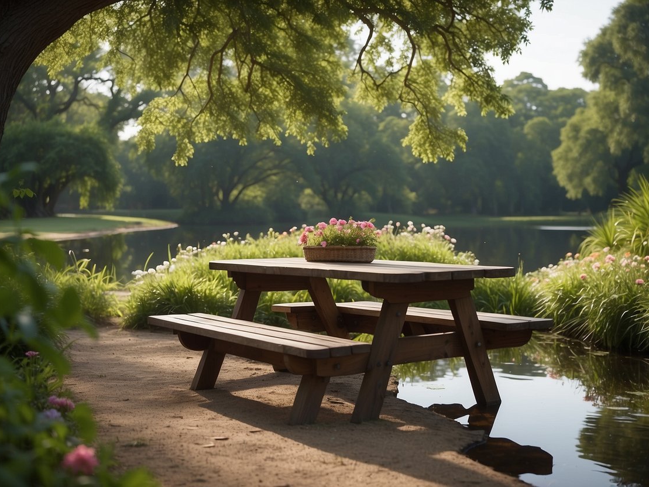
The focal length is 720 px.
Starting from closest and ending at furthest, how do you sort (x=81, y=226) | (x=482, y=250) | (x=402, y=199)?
(x=482, y=250) → (x=81, y=226) → (x=402, y=199)

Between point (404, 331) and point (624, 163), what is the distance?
45.2 metres

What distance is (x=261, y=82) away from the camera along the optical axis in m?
12.1

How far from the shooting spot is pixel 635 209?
1004 cm

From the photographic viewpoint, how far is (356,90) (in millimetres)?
13090

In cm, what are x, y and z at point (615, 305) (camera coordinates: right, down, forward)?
(322, 68, 789)

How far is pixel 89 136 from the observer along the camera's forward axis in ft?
129

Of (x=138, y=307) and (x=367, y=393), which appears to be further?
(x=138, y=307)

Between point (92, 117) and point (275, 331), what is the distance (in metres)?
61.0

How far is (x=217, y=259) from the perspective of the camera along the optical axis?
11.4 metres

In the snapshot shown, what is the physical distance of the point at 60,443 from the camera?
2.03m

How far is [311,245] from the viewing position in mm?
5524

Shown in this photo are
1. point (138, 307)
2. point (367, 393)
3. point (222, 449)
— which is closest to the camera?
point (222, 449)

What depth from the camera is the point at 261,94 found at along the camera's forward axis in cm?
1238

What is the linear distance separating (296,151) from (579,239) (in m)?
27.4

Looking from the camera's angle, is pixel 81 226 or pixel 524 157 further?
pixel 524 157

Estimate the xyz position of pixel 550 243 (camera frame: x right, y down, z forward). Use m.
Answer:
(8.47, -0.01, 26.81)

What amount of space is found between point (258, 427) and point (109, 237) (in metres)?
29.0

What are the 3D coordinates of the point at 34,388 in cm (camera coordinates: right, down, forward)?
(-159, 79, 393)

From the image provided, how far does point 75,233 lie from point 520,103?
5933 cm

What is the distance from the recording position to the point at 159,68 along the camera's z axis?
12310 mm

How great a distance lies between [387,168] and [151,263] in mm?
39833

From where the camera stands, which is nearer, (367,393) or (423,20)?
(367,393)
